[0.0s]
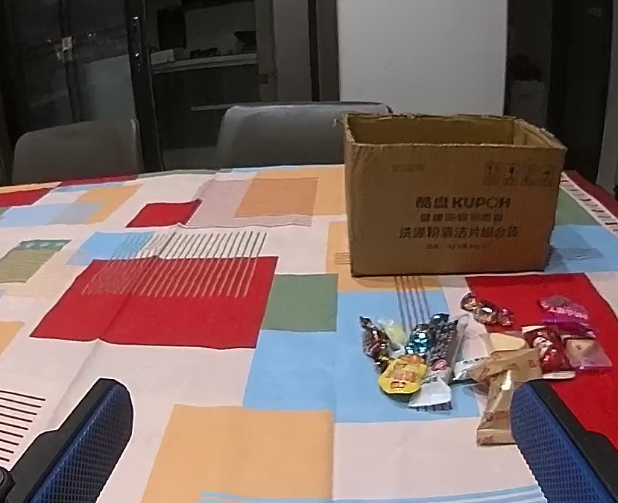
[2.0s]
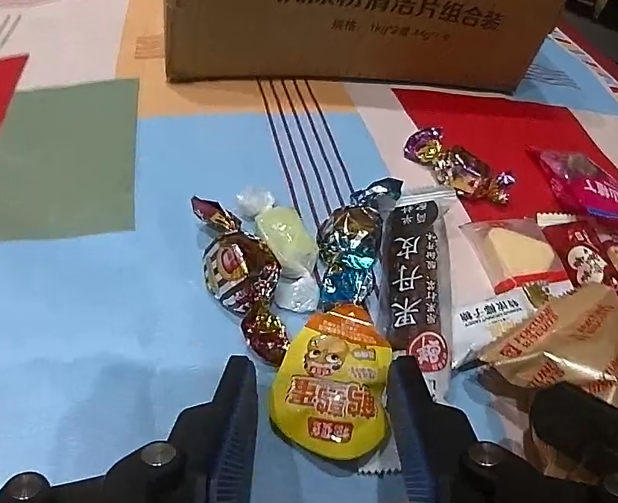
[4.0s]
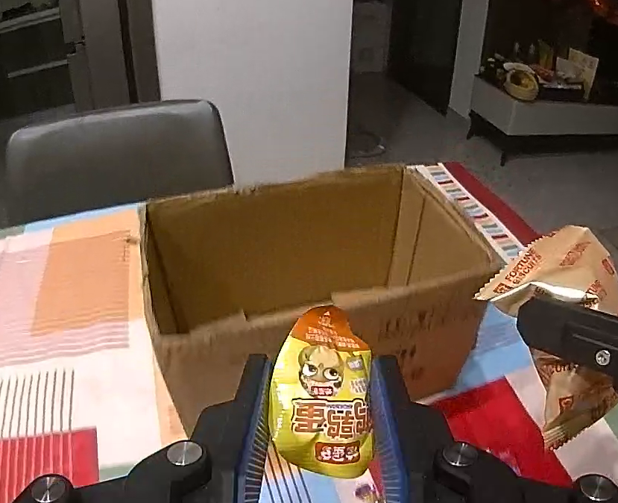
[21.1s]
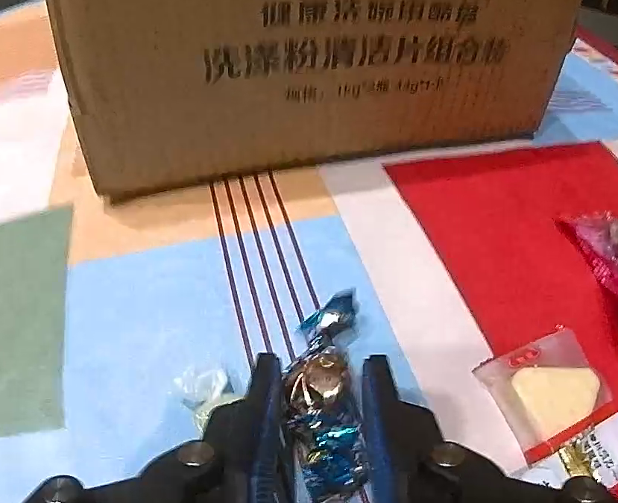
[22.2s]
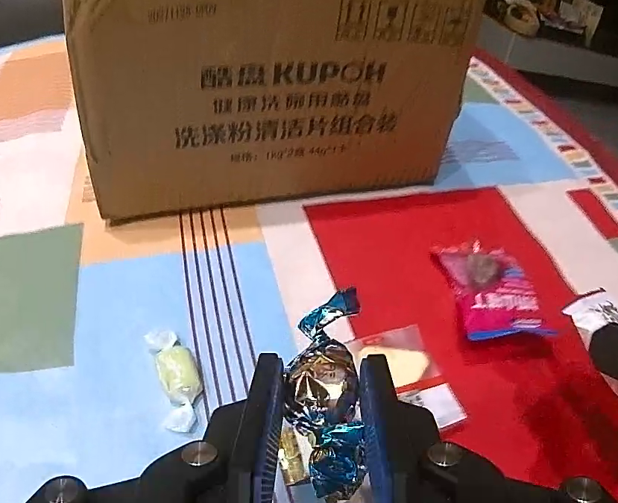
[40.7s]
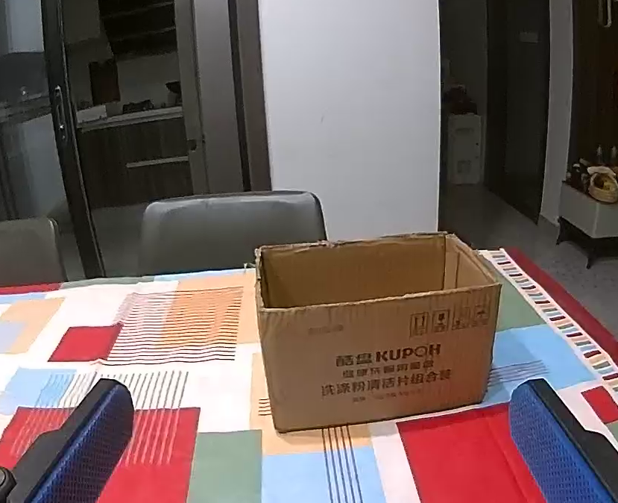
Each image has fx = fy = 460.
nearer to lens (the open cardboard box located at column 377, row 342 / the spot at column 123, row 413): the spot at column 123, row 413
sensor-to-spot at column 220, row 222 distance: 88 cm
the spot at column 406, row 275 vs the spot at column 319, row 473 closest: the spot at column 319, row 473
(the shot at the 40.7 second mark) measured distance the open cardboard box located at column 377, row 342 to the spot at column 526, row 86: 300 cm
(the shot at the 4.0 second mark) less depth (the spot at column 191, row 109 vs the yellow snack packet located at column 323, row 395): the yellow snack packet located at column 323, row 395
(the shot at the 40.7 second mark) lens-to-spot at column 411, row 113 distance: 148 cm
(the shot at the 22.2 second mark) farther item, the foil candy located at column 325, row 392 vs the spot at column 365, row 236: the spot at column 365, row 236
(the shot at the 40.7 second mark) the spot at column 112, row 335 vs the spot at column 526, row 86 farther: the spot at column 526, row 86
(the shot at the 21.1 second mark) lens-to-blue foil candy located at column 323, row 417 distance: 12 cm
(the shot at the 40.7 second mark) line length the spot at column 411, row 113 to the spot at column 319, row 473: 131 cm
